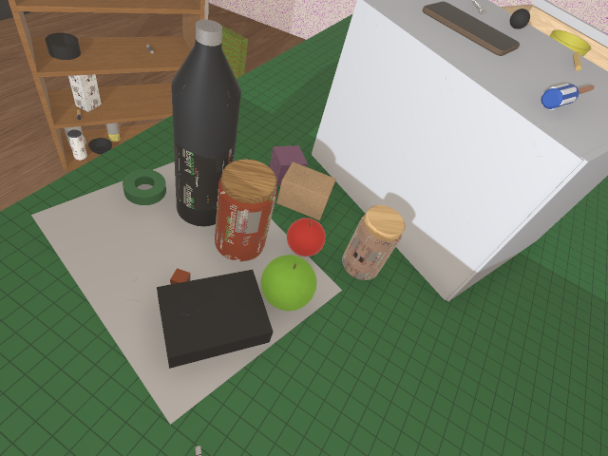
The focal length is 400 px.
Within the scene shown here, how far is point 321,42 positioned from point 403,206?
0.744m

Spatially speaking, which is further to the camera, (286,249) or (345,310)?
(286,249)

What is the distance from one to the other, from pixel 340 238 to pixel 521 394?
1.203ft

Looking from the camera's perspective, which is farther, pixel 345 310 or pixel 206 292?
pixel 345 310

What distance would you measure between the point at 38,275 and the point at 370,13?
0.613 m

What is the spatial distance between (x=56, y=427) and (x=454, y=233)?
578 millimetres

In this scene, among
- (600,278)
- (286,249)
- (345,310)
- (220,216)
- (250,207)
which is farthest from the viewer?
(600,278)

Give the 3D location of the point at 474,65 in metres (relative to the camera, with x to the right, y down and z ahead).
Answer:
(0.232, -0.222, 0.538)

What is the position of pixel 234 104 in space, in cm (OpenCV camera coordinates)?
(-8.9, -15.9, 50.6)

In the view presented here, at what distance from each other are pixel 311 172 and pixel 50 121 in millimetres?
1343

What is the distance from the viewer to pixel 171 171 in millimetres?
723

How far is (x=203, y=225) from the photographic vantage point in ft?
2.160

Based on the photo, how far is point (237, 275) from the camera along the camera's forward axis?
0.573 metres

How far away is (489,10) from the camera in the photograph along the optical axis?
705 millimetres

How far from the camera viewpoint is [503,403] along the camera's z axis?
22.73 inches

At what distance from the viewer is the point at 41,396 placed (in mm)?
458

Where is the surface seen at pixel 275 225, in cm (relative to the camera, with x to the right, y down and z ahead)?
(-4.9, -0.4, 69.5)

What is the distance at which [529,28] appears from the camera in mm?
693

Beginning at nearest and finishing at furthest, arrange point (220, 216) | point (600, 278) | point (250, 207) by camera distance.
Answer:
1. point (250, 207)
2. point (220, 216)
3. point (600, 278)

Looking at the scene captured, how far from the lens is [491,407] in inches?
22.42

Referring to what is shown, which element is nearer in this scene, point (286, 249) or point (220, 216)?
point (220, 216)

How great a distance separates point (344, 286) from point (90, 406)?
38.3 cm

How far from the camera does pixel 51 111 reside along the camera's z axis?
1612mm
